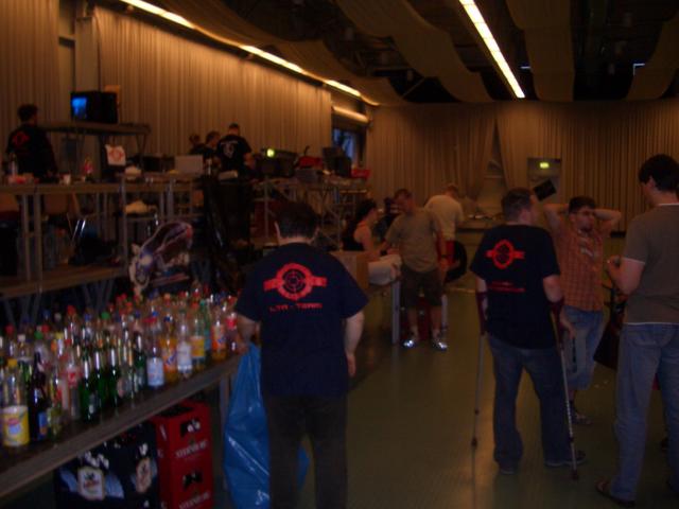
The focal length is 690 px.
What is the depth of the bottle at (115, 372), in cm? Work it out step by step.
Edges: (112, 345), (116, 406)
Actual size ≈ 27.0 cm
Size in the image = √((116 - 112)² + (406 - 345)²) = 61 px
Distance from the camera = focal length · actual size / size in the image = 690 · 27.0 / 61 = 305.4 cm
